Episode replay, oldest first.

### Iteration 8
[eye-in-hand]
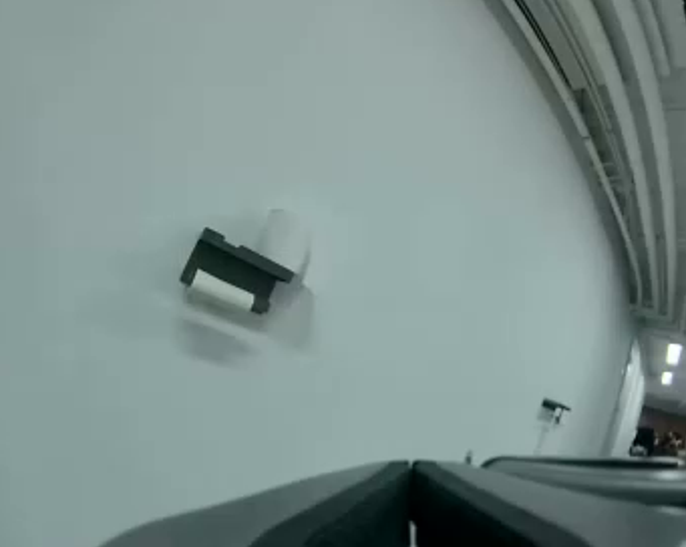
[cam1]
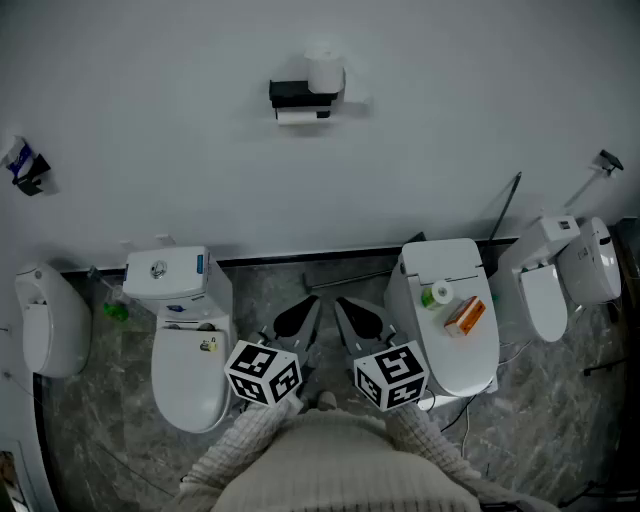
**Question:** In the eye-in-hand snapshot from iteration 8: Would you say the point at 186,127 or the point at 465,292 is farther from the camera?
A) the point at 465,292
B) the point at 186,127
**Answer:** A

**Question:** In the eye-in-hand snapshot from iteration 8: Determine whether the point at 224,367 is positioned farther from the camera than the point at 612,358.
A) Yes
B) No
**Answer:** B


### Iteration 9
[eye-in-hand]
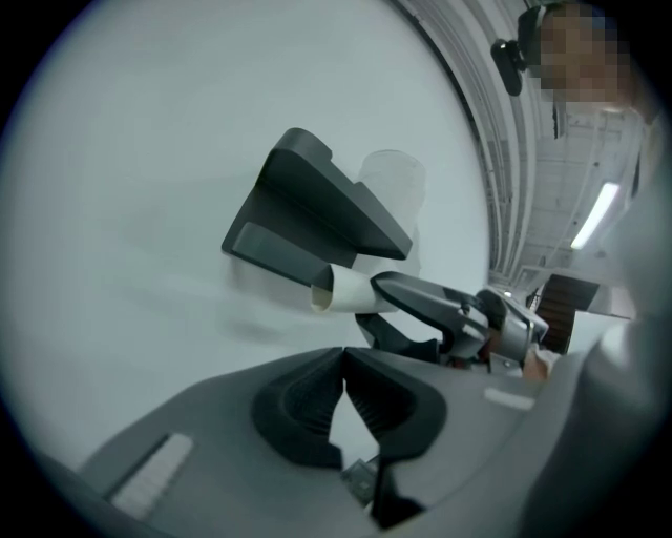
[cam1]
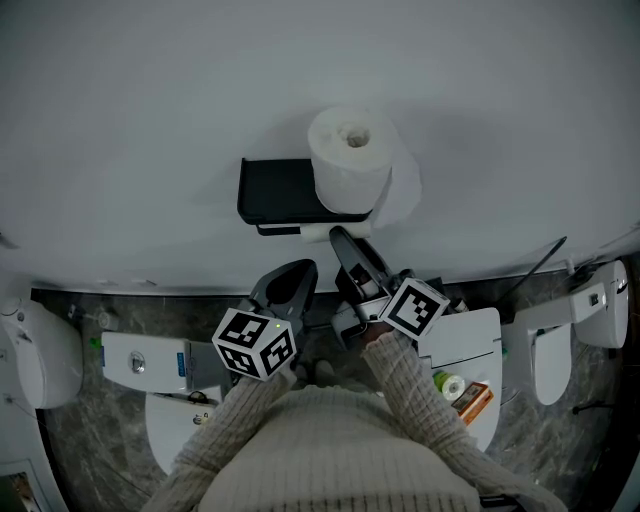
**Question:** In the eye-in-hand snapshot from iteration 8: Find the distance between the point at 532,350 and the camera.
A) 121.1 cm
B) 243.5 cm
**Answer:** A

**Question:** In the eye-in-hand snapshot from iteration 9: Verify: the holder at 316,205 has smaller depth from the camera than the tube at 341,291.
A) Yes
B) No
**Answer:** B

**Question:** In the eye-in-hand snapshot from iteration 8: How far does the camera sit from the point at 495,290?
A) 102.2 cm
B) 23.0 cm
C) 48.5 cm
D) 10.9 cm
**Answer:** A

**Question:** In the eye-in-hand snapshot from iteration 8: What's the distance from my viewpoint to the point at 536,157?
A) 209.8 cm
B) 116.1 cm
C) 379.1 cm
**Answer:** B

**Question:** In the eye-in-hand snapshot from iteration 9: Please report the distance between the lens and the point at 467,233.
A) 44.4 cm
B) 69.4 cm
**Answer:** B

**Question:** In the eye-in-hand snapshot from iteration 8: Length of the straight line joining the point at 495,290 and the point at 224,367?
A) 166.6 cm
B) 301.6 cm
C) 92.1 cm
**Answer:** C

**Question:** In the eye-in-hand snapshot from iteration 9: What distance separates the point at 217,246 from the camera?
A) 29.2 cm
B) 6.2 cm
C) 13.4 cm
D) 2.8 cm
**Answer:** C

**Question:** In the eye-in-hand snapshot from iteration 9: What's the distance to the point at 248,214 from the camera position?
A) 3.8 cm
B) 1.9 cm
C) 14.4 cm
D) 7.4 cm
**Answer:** C

